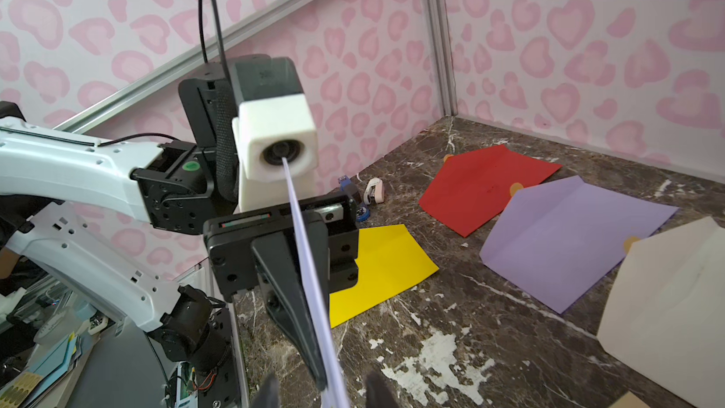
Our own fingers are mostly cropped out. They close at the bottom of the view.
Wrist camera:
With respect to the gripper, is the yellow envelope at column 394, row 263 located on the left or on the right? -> Right!
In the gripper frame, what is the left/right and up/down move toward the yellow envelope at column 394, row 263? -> Right: 5.1 in; down: 8.1 in
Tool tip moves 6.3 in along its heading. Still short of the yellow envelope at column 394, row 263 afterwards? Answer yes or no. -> yes
